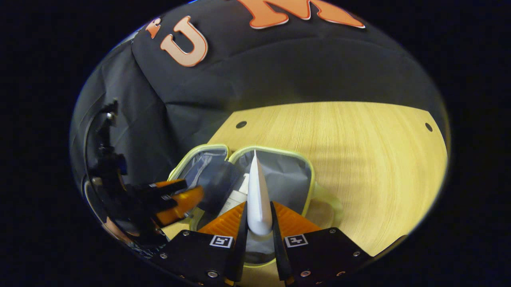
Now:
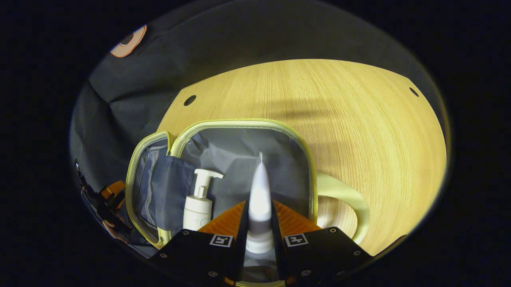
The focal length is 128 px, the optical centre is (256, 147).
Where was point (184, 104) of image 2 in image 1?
[236, 127]
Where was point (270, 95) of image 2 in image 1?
[303, 133]
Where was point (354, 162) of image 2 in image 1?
[350, 187]
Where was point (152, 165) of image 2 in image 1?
[203, 165]
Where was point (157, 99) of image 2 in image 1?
[210, 114]
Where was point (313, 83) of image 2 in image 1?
[335, 126]
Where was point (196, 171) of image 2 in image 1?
[245, 174]
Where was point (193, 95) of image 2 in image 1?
[243, 121]
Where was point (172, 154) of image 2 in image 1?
[229, 160]
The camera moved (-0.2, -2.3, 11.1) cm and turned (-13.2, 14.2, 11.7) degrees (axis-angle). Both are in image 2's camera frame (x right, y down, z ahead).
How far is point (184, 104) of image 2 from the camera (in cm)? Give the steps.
Same point in image 1: (236, 127)
Lens distortion: too large to triangulate
Estimated depth: about 37.8 cm
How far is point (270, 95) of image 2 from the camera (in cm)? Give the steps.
Same point in image 1: (303, 133)
Lens distortion: too large to triangulate
Estimated depth: about 27.1 cm
